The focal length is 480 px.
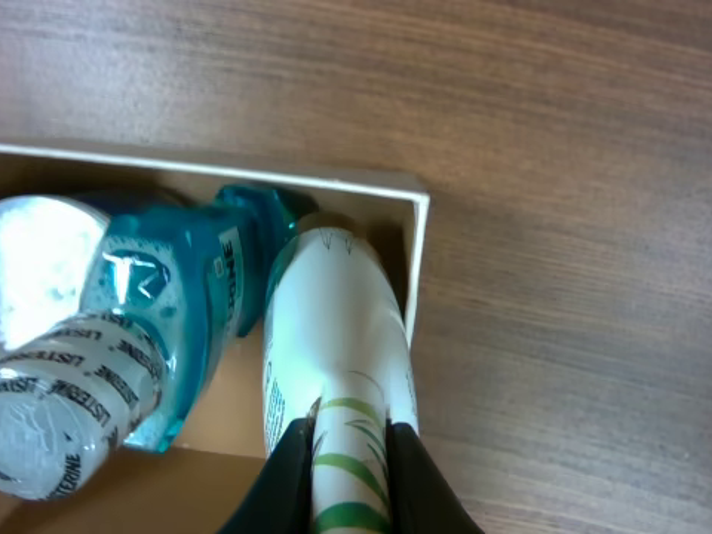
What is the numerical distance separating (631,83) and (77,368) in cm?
26.0

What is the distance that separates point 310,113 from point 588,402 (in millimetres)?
225

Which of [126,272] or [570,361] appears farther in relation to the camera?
[570,361]

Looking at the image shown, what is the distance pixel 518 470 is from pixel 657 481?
0.084 metres

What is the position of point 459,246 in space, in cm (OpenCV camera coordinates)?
(5.6, -1.1, 25.8)

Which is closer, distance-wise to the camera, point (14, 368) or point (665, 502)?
point (14, 368)

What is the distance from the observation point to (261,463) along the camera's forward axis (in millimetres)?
296

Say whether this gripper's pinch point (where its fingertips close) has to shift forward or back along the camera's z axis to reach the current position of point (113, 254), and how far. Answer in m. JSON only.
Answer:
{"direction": "forward", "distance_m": 0.057}

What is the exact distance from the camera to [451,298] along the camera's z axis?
0.266m

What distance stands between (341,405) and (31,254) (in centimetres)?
16.4

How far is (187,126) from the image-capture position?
0.829ft

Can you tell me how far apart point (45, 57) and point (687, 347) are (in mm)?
379

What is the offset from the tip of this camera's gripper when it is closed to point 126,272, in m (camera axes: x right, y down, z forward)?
(-0.073, -0.033, 0.056)

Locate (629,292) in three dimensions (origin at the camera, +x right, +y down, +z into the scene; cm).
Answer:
(14.9, 1.4, 25.8)

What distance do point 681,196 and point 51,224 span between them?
0.292 m

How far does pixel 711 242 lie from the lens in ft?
0.814

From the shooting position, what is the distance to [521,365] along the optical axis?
0.273m

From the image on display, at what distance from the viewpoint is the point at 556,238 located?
25.3cm

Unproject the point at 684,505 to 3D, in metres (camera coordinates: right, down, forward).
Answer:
(0.201, 0.145, 0.288)

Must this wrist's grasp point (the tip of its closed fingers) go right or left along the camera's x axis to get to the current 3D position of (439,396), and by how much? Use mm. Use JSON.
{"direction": "right", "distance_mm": 48}

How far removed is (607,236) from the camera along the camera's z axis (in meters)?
0.251

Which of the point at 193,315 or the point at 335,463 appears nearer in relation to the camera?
the point at 335,463

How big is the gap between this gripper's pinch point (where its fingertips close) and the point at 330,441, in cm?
1.7

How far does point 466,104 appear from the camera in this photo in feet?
0.788

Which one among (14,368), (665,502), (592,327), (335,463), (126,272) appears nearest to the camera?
(335,463)

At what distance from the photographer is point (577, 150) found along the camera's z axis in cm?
24.2

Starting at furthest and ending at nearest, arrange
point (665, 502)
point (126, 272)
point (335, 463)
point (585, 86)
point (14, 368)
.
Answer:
1. point (665, 502)
2. point (585, 86)
3. point (126, 272)
4. point (14, 368)
5. point (335, 463)
